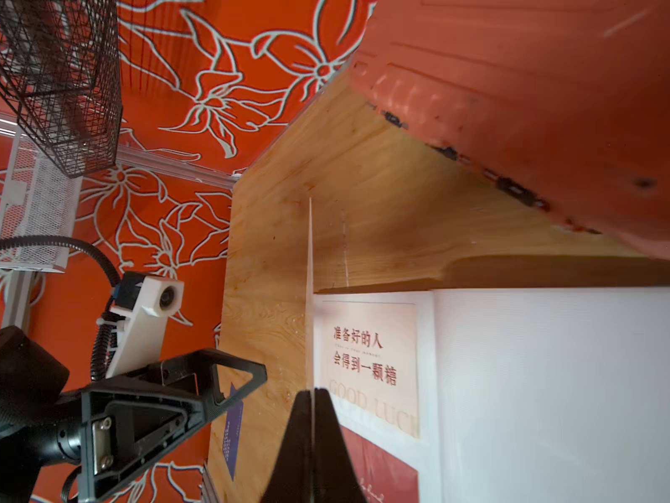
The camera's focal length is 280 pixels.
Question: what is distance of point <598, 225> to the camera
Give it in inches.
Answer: 4.9in

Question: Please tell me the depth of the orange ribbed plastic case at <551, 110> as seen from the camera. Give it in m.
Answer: 0.142m

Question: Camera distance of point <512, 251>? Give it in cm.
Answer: 19.5cm

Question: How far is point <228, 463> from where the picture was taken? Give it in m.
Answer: 0.592m

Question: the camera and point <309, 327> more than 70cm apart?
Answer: No

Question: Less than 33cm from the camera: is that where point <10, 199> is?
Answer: No

